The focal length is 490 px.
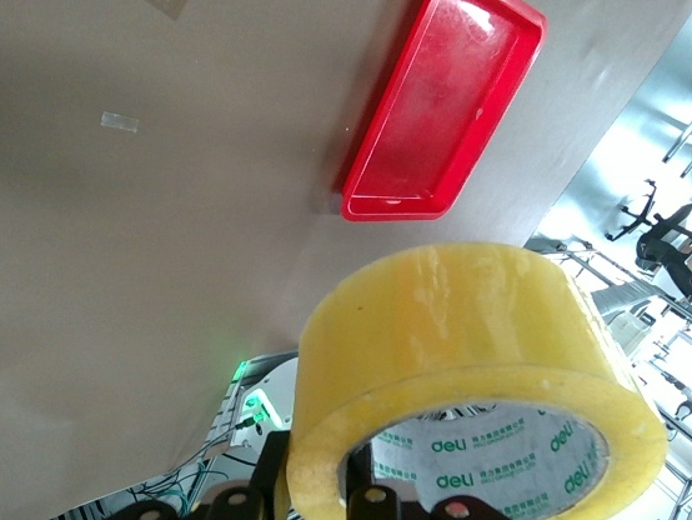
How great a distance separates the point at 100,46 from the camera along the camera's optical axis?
390 mm

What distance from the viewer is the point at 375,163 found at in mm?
692

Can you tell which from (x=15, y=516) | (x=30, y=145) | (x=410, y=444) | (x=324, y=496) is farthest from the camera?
(x=15, y=516)

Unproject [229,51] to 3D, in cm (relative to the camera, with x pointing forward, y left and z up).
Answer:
(45.9, 10.9, 19.5)

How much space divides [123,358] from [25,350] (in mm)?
119

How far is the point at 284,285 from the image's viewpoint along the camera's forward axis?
74.1cm

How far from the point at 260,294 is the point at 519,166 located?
1.979 ft

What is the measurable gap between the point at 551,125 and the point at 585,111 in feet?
0.40

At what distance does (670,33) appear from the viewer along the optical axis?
1.05m

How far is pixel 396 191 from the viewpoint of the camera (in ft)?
2.52

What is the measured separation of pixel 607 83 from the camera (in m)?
1.01

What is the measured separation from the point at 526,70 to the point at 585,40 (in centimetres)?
19.8

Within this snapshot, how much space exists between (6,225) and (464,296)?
0.45 metres

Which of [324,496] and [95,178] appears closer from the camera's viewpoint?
[324,496]

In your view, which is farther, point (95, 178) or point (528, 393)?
point (95, 178)

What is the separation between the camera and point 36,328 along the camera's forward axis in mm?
510

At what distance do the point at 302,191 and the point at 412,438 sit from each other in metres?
0.48

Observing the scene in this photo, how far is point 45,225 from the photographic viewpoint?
0.45 m

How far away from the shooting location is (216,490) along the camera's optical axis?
4.84 inches

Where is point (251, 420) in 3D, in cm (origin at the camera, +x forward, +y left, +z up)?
(86.2, 16.9, -28.9)

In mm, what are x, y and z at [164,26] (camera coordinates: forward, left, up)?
(411, 152, 195)

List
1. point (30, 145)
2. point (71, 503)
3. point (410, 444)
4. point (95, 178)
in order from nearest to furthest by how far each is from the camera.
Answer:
point (410, 444), point (30, 145), point (95, 178), point (71, 503)
